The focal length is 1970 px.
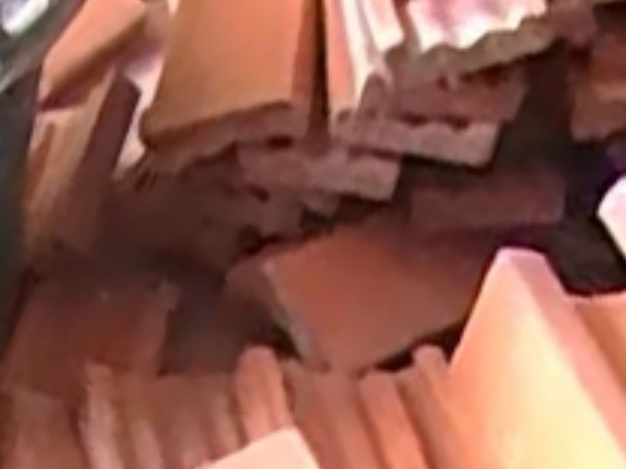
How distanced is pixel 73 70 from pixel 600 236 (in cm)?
42.0

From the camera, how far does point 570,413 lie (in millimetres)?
669

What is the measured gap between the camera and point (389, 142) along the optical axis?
0.72 meters

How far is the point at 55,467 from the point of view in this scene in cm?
71.0

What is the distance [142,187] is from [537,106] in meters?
0.17

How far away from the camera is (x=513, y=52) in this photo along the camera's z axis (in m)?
0.69

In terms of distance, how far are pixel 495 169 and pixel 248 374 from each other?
0.402ft

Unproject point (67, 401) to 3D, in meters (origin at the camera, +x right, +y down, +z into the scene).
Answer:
(-0.092, 0.063, 0.739)

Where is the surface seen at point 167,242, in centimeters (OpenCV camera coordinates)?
(-5.9, 0.3, 79.3)

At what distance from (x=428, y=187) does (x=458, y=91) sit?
0.223 feet

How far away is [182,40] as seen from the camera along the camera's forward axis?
795 millimetres

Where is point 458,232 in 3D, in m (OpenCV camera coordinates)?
(0.057, -0.001, 0.775)

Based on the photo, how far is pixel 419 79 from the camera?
2.271 ft

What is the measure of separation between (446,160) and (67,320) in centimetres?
16.5

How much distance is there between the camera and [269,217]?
77.8 centimetres

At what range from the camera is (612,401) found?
65.9 cm

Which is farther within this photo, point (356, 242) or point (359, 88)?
point (356, 242)

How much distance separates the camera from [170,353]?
2.507 feet

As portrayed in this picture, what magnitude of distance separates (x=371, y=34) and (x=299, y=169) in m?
0.08
